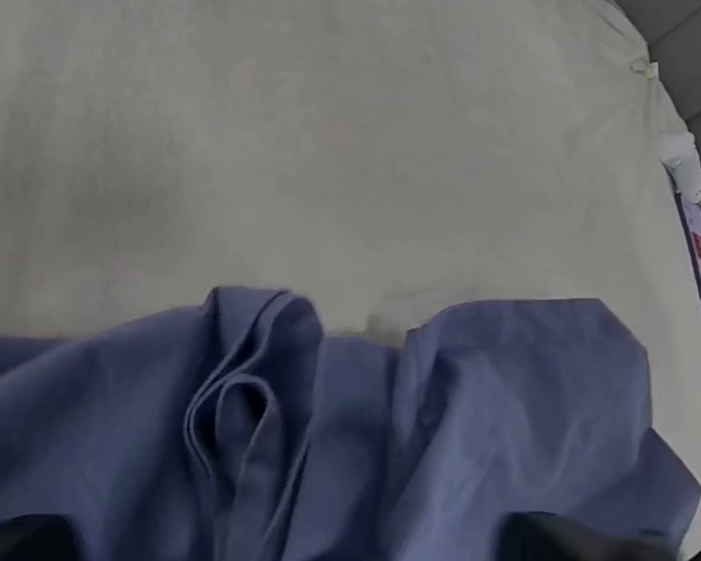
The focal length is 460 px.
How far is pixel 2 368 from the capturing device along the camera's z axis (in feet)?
0.365

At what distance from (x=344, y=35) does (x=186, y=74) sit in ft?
0.366

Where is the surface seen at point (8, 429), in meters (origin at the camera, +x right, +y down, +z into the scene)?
(-0.098, 0.043, 0.102)

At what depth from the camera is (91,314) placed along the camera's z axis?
13.6 centimetres

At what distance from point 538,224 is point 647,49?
58.8cm

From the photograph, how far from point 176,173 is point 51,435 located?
10.8cm

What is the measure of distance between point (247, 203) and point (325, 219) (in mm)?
36

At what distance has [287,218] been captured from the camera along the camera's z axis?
0.189m

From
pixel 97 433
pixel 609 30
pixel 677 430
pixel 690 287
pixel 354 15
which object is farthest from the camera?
pixel 609 30

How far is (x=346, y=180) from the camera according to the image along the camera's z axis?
21.3 centimetres

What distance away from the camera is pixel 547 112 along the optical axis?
1.162 ft

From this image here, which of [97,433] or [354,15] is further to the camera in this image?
[354,15]

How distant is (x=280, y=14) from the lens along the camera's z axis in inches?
9.12

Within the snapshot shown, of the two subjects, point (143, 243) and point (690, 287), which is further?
point (690, 287)

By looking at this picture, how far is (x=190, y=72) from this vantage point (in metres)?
0.188

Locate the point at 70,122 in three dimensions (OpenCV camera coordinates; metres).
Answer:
(-0.109, -0.065, 0.151)

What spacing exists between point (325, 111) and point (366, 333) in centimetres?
11.3

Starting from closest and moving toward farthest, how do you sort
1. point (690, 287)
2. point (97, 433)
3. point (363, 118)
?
point (97, 433) < point (363, 118) < point (690, 287)

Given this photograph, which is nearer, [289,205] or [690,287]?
[289,205]

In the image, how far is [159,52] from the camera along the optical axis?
0.182m

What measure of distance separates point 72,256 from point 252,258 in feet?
0.225

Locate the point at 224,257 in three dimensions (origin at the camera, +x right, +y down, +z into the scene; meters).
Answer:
(-0.048, -0.009, 0.169)

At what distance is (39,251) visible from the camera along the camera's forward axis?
0.433 feet
